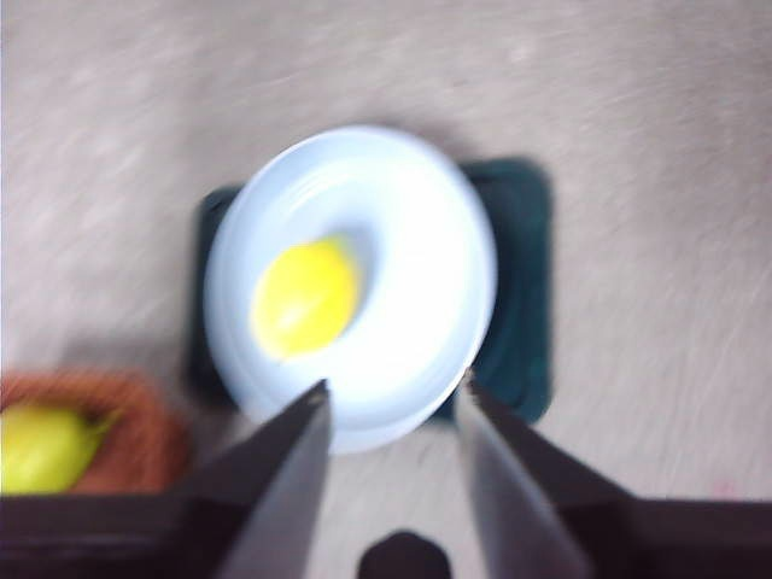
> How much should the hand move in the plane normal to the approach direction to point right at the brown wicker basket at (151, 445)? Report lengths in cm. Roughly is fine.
Left by 15 centimeters and down by 14 centimeters.
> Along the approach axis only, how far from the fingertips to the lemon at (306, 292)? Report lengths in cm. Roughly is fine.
18 centimeters.
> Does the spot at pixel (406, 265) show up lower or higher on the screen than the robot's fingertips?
Higher.
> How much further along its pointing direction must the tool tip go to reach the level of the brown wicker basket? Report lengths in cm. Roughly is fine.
18 centimeters.
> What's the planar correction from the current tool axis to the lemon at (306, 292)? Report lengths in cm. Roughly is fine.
Left by 5 centimeters and down by 4 centimeters.
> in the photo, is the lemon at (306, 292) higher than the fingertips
Yes.
